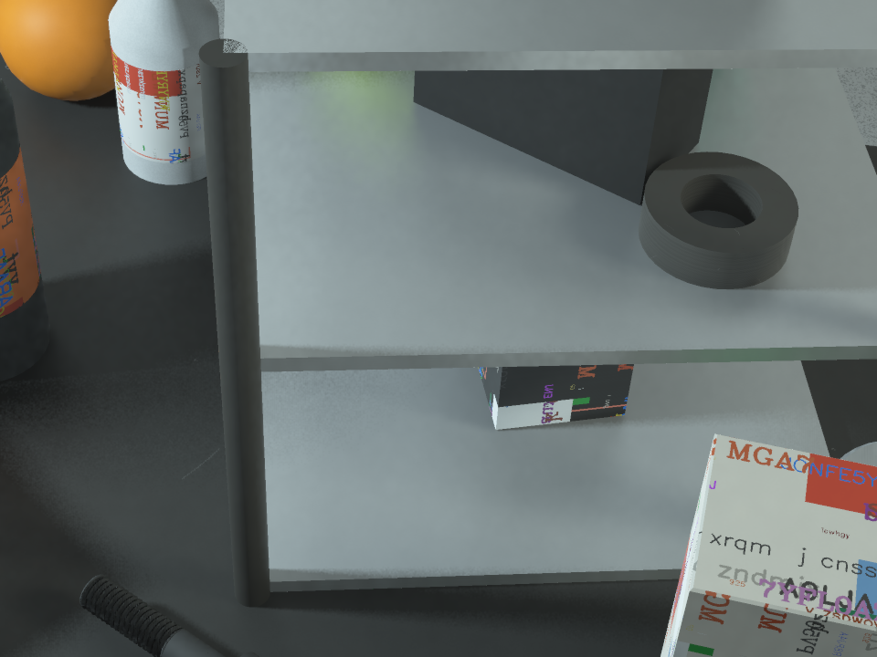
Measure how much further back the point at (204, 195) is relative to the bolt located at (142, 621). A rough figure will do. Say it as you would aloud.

Twenty-one centimetres

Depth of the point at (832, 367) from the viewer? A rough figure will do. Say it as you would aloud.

Eighty-three centimetres

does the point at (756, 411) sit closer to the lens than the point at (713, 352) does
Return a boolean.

False

